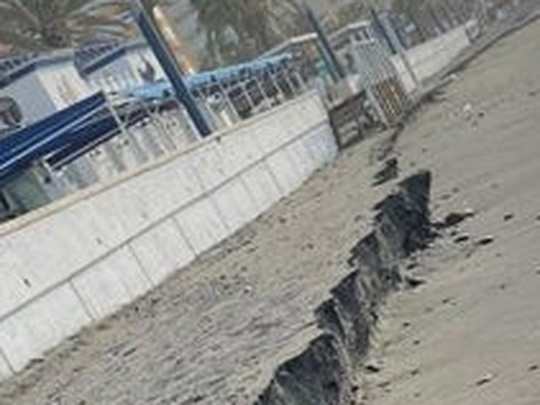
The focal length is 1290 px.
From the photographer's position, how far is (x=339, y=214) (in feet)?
62.7

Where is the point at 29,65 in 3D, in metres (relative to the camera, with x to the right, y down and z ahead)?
(-8.52, -4.84, 47.73)

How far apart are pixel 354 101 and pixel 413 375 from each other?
1225 inches

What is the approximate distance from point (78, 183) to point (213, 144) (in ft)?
9.93

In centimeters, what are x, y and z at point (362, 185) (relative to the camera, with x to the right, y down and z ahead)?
(167, -30, 2337)

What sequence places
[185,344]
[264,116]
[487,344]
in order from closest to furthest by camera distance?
1. [487,344]
2. [185,344]
3. [264,116]

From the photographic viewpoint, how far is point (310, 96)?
3762 cm

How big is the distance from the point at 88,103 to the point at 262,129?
33.6 feet

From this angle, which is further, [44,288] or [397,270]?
[44,288]

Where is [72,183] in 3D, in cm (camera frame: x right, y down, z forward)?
(-397, -37, 2683)

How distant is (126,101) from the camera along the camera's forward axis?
39082 millimetres

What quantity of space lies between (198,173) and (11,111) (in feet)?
82.9

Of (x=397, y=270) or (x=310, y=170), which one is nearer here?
(x=397, y=270)

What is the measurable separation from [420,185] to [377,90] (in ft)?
82.9

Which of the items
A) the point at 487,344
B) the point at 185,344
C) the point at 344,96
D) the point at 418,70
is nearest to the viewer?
the point at 487,344

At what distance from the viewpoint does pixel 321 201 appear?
2406 cm

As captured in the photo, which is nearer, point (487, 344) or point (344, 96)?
point (487, 344)

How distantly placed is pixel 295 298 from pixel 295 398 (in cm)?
335

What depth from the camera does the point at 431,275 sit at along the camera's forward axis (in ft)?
41.7

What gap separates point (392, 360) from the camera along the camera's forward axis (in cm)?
999

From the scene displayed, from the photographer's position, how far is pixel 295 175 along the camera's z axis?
107 feet

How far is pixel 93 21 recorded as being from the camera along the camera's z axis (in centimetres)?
5936

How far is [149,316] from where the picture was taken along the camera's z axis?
1676cm
